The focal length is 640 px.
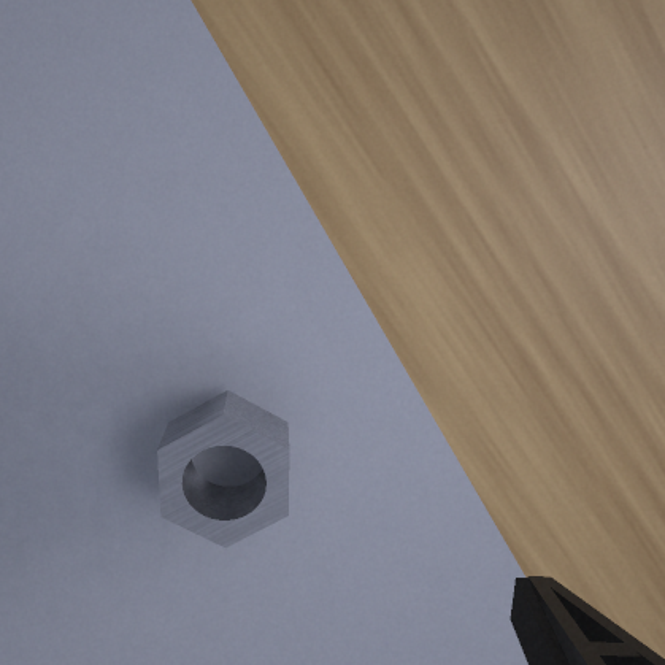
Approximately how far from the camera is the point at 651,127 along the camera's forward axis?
12.9cm

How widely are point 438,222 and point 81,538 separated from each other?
105mm

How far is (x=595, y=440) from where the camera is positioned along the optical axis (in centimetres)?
14.7

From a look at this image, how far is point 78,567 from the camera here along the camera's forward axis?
142mm

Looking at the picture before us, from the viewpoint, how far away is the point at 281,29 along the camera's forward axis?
0.388 feet

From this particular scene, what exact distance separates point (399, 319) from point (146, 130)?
6.2 centimetres

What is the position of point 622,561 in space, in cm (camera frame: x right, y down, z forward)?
(7.1, 5.6, 15.7)

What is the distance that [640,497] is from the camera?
0.500ft

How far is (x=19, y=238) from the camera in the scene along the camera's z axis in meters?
0.122

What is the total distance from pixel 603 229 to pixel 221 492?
0.098 metres

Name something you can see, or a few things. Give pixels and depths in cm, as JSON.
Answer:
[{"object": "nut", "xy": [219, 502], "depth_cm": 13.3}]

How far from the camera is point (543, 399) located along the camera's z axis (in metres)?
0.143

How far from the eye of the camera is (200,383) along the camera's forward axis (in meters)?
0.133

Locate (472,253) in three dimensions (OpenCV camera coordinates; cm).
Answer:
(2.9, -1.6, 13.3)
